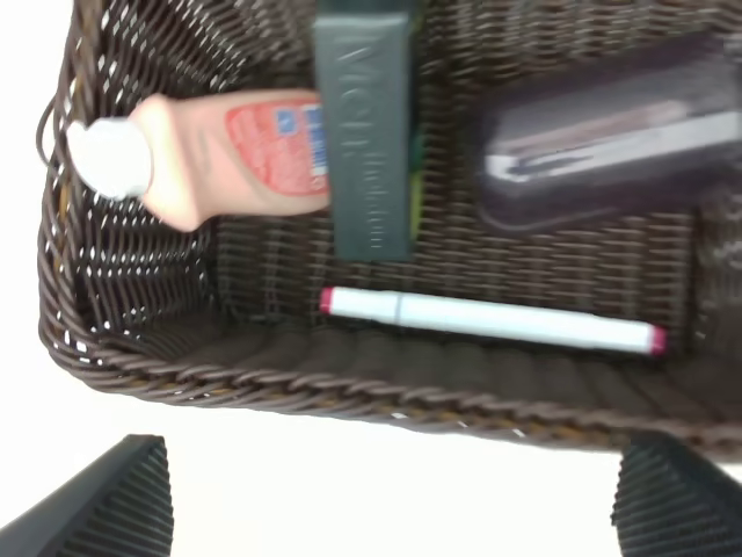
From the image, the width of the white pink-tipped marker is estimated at 1.5 cm.
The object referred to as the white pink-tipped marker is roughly 15.8 cm long.
